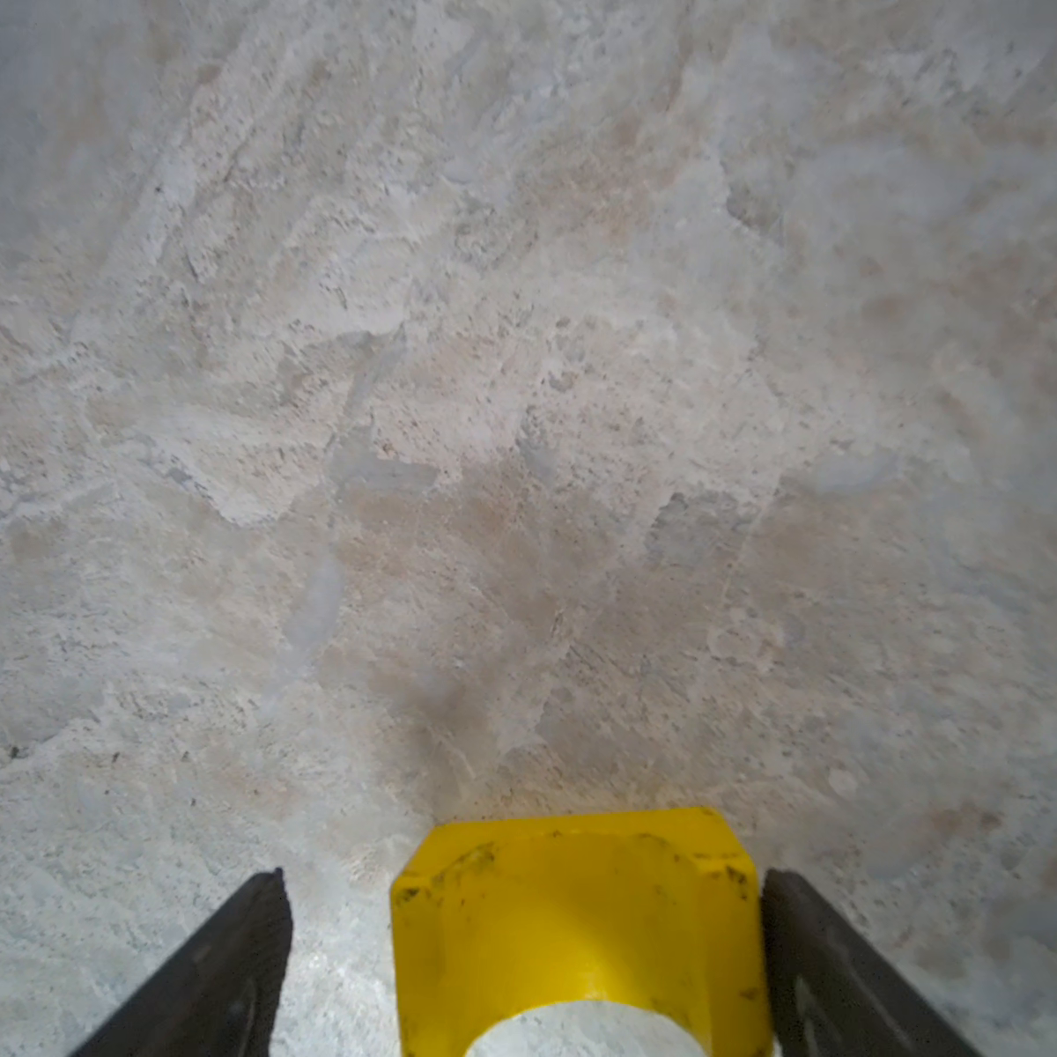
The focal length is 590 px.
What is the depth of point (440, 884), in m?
0.10
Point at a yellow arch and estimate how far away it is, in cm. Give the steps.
Pixel: (541, 912)
Edge pixels: (395, 954), (759, 930)
Apparent size = sqrt((759 - 395)^2 + (954 - 930)^2) = 365 px
Real size ≈ 5.7 cm
Distance from the camera = focal length * real size / apparent size = 590 * 5.7 / 365 = 9.2 cm
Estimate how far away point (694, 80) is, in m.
0.13
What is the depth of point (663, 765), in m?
0.12
